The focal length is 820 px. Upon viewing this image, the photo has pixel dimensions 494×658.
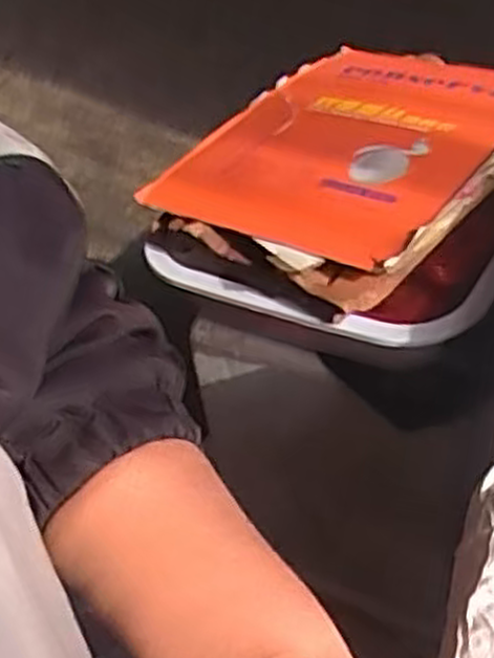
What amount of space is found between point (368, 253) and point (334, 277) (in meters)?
0.033

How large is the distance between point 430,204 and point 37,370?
388 mm

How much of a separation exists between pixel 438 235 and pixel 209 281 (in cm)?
17.7

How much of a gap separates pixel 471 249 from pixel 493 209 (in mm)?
42

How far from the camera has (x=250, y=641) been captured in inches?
10.02

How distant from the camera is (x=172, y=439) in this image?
1.013 ft

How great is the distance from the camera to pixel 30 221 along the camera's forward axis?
10.32 inches

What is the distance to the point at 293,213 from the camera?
62.3 centimetres

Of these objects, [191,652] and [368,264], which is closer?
[191,652]

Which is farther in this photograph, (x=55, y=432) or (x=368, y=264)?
(x=368, y=264)

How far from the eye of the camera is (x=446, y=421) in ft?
1.964

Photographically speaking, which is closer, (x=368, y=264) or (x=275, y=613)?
(x=275, y=613)

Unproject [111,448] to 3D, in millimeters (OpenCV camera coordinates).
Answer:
(-48, 43, 296)

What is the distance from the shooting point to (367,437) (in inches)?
24.72

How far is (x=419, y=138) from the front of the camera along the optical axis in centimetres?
65.7

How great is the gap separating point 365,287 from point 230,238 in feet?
0.386

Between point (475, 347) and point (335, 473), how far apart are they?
0.149 m

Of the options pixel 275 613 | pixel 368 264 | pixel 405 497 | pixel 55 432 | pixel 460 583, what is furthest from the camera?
pixel 405 497

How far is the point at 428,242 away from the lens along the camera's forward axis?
0.582 metres

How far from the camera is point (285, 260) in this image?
58.3 centimetres

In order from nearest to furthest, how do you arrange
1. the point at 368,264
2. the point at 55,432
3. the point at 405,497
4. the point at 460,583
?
the point at 55,432 < the point at 460,583 < the point at 368,264 < the point at 405,497

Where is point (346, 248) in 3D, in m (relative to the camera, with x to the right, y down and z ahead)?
(0.069, -0.055, 0.565)

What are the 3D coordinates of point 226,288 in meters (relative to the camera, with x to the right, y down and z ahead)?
(-0.015, -0.030, 0.626)
